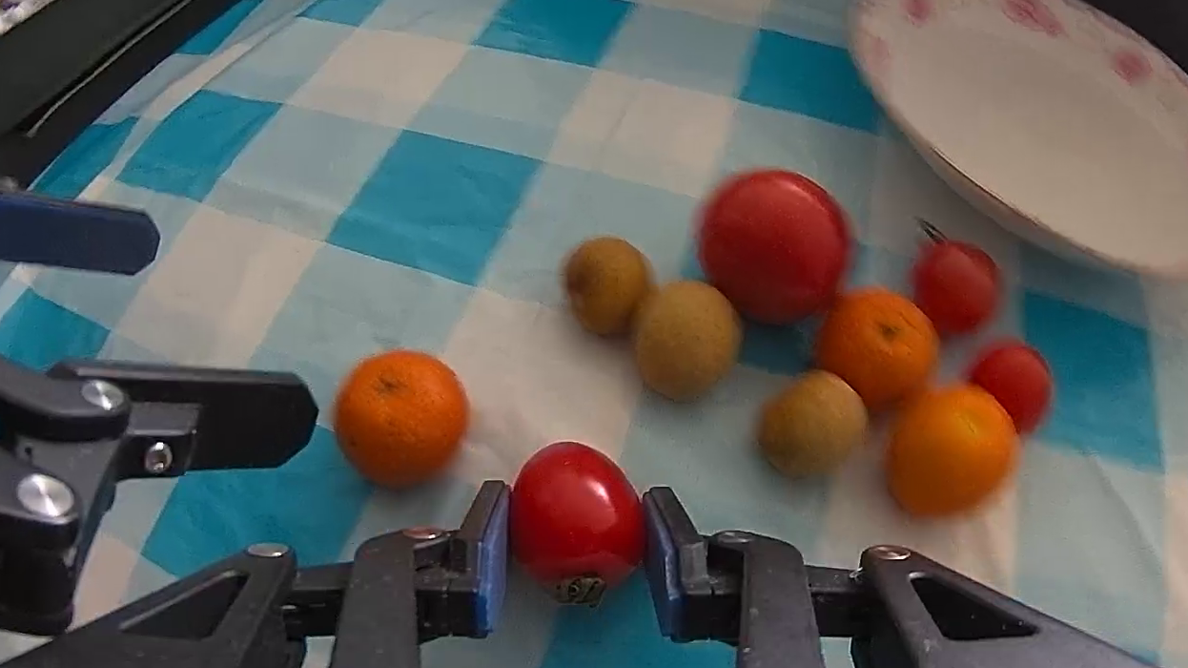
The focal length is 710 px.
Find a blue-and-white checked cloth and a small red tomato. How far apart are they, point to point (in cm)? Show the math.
Blue-and-white checked cloth: at (415, 171), depth ~ 23.1 cm
Small red tomato: at (577, 514), depth ~ 12.5 cm
Gap across the image ~ 10.3 cm
Depth gap = 23.1 - 12.5 = 10.6 cm
Distance = sqrt(gap across the image**2 + depth gap**2) = sqrt(10.3**2 + 10.6**2) = 14.8 cm
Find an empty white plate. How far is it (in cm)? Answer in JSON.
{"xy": [1044, 121], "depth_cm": 22.9}
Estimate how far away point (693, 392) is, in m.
0.175
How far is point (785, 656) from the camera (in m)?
0.067
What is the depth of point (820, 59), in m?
0.263
